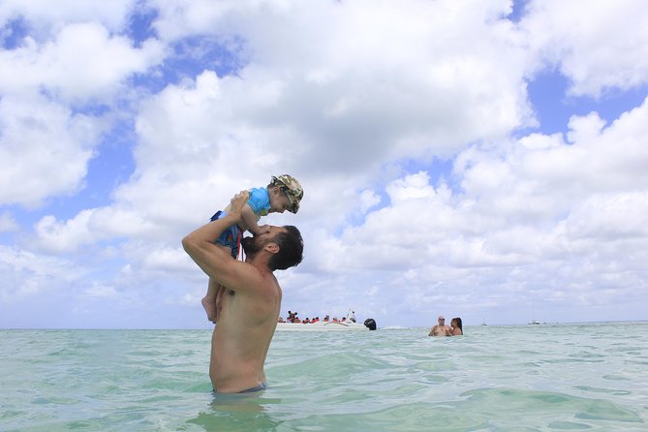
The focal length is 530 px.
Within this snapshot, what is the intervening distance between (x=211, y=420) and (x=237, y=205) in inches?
63.0

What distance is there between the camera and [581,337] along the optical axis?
2028cm

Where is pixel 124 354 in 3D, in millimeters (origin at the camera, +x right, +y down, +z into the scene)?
(-4641, 3233, 12430)

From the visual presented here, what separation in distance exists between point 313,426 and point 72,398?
3.11 metres

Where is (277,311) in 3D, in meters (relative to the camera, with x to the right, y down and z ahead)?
(-0.39, 0.81, 4.53)

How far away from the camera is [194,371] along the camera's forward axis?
8.05 metres

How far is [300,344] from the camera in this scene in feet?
55.7

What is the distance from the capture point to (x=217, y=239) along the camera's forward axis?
4.19m

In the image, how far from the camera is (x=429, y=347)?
13.3 metres

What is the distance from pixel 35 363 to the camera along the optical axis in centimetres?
980

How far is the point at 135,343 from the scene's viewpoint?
19594 millimetres

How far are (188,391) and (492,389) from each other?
3.06 metres

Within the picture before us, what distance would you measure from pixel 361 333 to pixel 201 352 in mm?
19180

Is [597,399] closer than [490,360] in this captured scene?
Yes

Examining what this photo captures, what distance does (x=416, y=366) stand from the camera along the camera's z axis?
8000 millimetres

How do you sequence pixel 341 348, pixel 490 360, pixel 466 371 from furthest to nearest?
pixel 341 348, pixel 490 360, pixel 466 371

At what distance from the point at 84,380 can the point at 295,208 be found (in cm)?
444

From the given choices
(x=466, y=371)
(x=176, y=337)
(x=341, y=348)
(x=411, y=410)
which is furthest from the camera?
(x=176, y=337)

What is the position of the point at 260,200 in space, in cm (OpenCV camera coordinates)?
(-54, -13, 448)

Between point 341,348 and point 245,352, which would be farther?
point 341,348

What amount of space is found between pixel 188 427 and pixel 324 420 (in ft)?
3.06

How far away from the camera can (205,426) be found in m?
3.41
